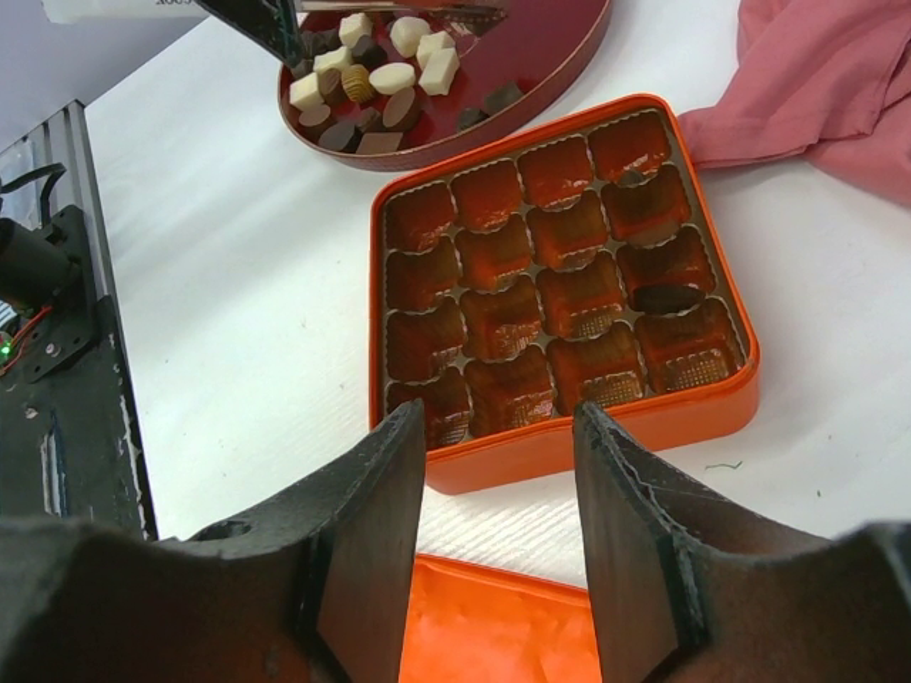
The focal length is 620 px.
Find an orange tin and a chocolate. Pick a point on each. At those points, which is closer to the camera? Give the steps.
Orange tin: at (538, 234), depth ≈ 35.0 cm
Chocolate: at (403, 107), depth ≈ 46.8 cm
Depths: 35.0 < 46.8
Closer to the camera: orange tin
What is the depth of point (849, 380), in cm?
29.0
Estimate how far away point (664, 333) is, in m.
0.304
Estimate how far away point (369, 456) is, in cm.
10.6
